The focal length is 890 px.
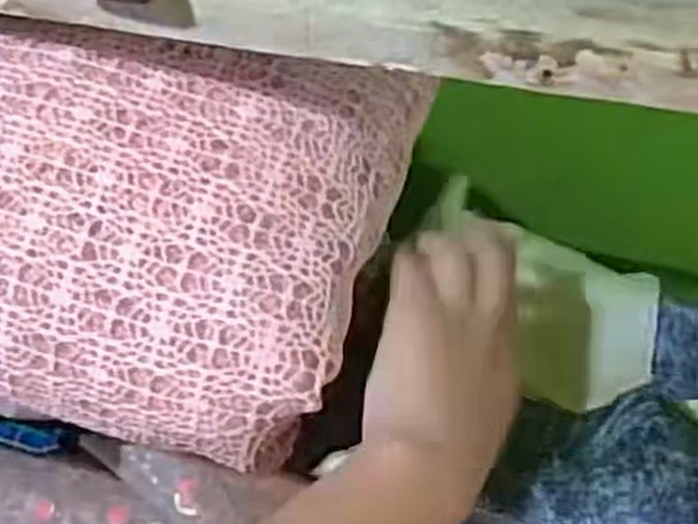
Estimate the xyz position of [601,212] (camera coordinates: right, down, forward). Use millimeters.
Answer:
(226, -44, 833)

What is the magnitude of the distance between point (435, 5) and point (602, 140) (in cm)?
53.7

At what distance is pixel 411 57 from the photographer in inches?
11.94

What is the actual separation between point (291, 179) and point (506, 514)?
166 millimetres

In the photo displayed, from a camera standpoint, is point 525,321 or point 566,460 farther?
point 525,321

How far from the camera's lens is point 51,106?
14.62 inches

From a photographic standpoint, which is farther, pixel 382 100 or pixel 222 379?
pixel 382 100

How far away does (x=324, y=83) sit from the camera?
15.77 inches

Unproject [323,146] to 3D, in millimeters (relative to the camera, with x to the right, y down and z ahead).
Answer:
(-12, -50, 387)

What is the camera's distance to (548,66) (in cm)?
29.0

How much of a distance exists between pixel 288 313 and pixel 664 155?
552 mm

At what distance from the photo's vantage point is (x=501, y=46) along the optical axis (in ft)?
0.953

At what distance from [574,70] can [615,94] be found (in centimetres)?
1.5

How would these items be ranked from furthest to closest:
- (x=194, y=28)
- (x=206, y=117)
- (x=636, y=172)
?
1. (x=636, y=172)
2. (x=206, y=117)
3. (x=194, y=28)

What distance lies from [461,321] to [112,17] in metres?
0.186

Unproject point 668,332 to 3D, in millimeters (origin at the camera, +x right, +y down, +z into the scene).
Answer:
(166, 37, 482)

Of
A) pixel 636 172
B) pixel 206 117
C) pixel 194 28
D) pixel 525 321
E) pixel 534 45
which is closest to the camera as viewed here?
pixel 534 45

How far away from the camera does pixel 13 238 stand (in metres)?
0.351

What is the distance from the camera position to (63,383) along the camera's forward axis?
35.6 centimetres

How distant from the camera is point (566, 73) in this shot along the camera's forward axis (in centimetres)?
29.0

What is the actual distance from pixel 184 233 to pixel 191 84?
2.93 inches

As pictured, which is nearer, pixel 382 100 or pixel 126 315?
pixel 126 315

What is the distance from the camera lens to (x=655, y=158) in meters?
0.802
